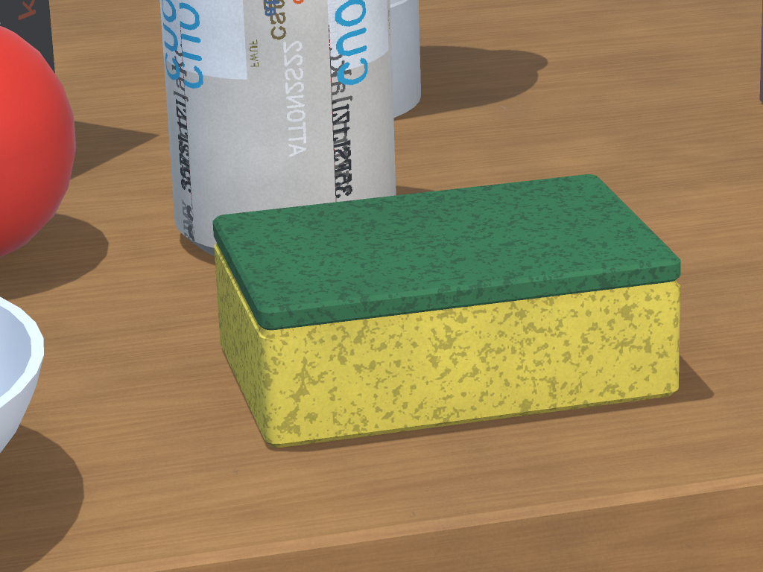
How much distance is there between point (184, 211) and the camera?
73.5 cm

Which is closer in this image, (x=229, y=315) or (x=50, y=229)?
(x=229, y=315)

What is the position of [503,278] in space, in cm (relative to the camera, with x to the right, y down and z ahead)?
(3.1, -0.2, 61.1)

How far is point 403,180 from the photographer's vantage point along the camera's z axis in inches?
31.40

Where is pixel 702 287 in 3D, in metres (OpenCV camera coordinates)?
(0.093, 0.001, 0.703)

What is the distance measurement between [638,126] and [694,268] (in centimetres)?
13.4

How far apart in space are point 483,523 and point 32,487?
0.112 meters

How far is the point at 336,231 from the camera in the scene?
0.646 meters

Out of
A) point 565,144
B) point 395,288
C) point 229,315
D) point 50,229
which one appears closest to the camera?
point 395,288

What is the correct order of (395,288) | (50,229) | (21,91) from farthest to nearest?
(50,229) > (21,91) > (395,288)

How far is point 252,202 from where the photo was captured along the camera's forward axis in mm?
717

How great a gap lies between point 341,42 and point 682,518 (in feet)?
0.628

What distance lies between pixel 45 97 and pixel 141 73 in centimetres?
20.8

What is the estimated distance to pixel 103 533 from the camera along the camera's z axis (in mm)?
573

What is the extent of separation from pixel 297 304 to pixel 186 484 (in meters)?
0.052

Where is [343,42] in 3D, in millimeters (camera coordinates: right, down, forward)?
(-11, -70, 705)

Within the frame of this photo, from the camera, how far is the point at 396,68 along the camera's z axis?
854mm

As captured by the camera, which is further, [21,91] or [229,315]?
[21,91]

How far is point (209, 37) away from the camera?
2.305 feet

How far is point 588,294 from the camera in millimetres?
617

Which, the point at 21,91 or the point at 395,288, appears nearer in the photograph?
the point at 395,288

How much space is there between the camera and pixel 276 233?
2.119ft

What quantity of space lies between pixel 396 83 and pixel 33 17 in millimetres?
131
